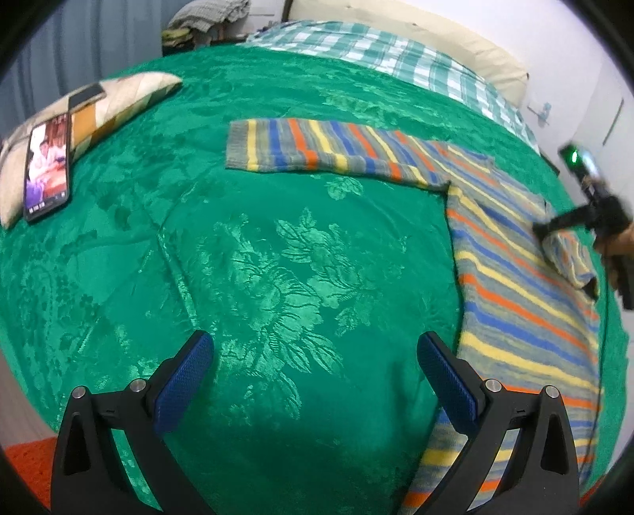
The camera sees the striped sweater at (515, 285) at a depth of 18.2 cm.
Pixel (411, 105) sits deeper in the scene than pixel (194, 327), by 32.3 cm.
The actual distance between the striped sweater at (515, 285) and pixel (283, 317) is close to 22.4 cm.
The estimated depth of pixel (347, 163) from the camera is 21.8 cm.
From the look of it, pixel (172, 396) is 6.6 cm from the camera.
The camera sees pixel (283, 317) at a depth of 13.7 cm.
The photo places pixel (424, 204) at a depth of 22.1 cm.
